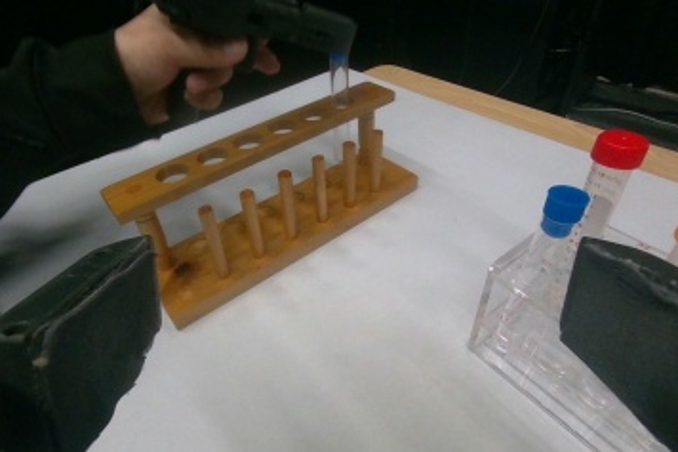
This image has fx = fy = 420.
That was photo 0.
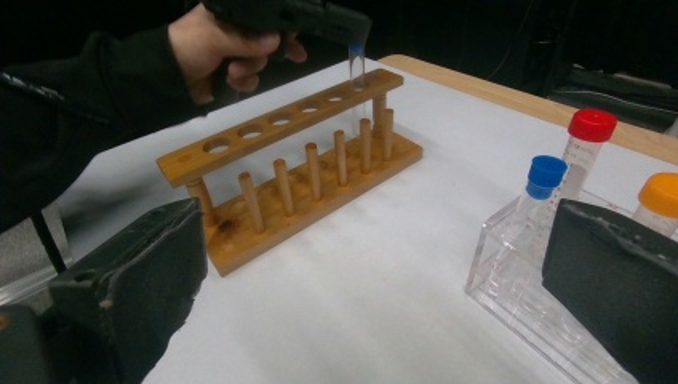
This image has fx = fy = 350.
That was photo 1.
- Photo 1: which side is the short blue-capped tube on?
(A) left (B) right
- B
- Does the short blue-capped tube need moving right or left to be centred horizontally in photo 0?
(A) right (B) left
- B
